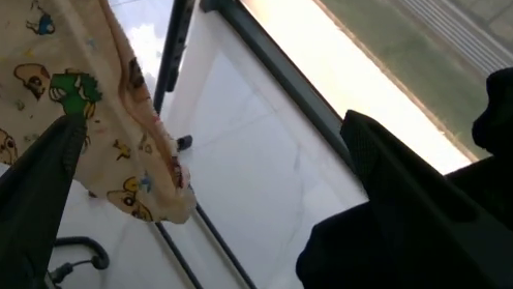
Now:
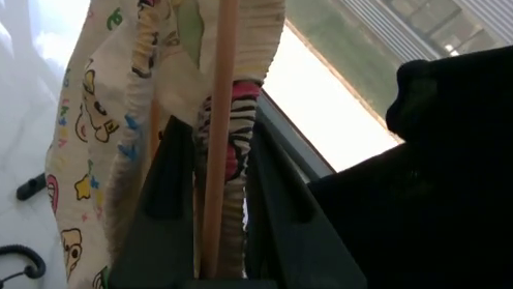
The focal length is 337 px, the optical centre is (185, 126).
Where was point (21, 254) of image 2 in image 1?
[87, 246]
